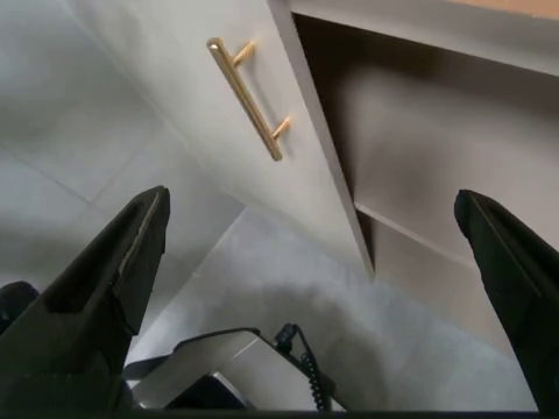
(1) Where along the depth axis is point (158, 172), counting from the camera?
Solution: Around 76.5 cm
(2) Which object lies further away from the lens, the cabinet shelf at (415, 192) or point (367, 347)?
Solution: Point (367, 347)
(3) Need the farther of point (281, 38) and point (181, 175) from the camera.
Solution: Point (181, 175)
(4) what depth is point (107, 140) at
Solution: Around 65.8 cm
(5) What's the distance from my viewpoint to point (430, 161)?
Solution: Around 53.3 cm
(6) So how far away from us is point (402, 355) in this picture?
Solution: Around 76.1 cm
